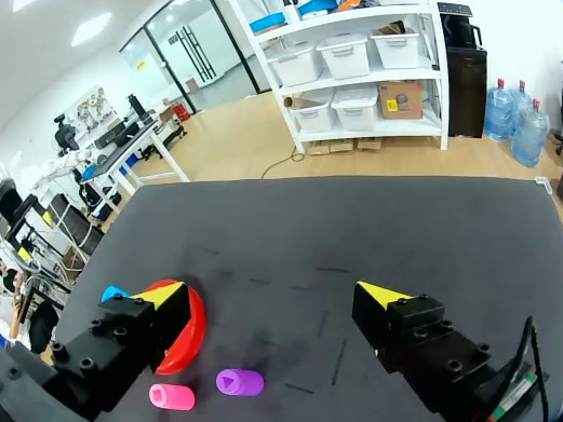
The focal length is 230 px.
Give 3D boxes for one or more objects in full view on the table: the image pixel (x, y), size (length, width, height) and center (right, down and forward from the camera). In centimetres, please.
purple plastic cylinder: [236, 382]; [3.3, 3.3, 5.6]; [-4.2, 19.8, 20.7] cm

